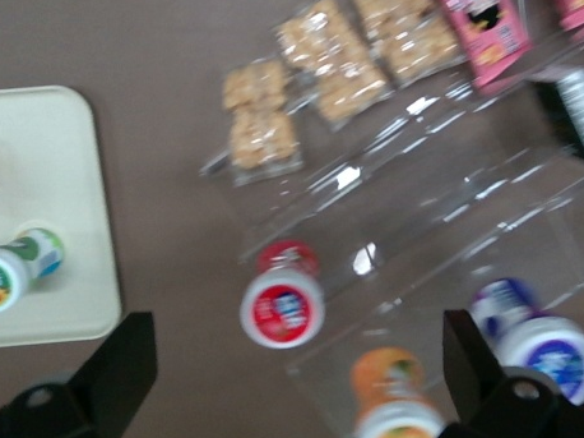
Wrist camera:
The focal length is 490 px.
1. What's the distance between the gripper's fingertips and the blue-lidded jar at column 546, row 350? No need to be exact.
Approximately 21 cm.
